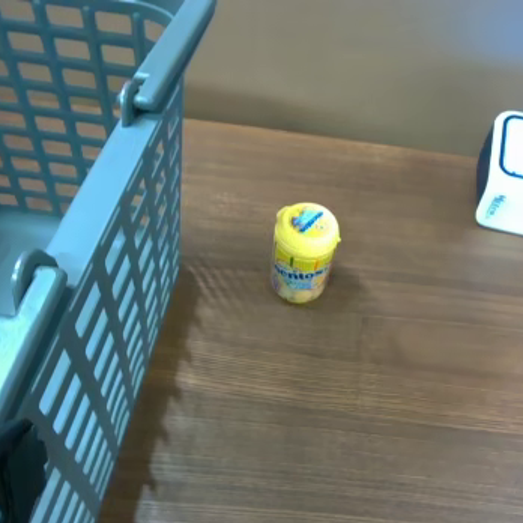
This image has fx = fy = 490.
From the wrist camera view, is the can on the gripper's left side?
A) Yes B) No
B

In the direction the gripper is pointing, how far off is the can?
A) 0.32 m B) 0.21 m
A

